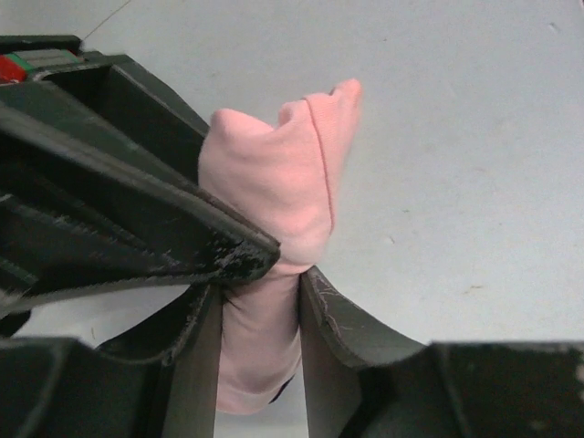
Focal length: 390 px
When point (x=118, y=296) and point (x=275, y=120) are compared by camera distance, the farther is point (x=118, y=296).
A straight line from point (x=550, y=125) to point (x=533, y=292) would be 5 cm long.
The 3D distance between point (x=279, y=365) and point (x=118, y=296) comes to 10 cm.
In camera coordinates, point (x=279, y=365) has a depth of 14 cm.
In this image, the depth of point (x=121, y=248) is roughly 10 cm.
